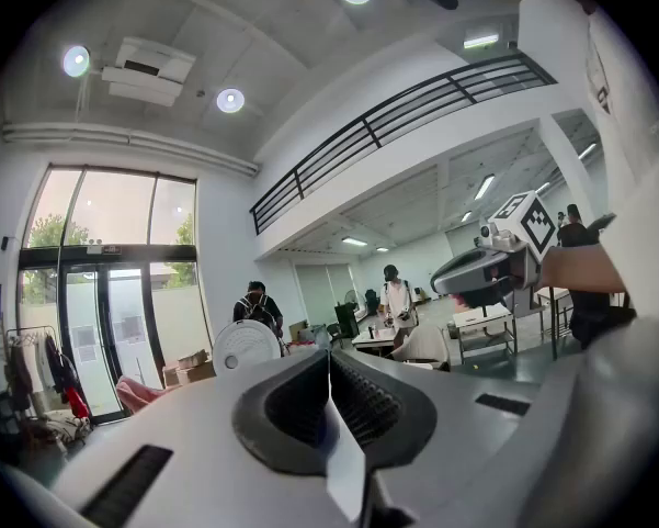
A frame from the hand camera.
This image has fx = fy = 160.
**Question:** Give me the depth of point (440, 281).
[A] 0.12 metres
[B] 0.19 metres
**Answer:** B

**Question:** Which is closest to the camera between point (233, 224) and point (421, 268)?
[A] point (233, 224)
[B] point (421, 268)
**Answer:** A

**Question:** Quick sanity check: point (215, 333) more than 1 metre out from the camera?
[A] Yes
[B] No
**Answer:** A

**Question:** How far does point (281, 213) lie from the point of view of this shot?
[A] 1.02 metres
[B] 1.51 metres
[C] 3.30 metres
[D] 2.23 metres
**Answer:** C

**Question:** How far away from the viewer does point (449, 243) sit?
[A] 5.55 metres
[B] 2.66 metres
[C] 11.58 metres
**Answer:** A

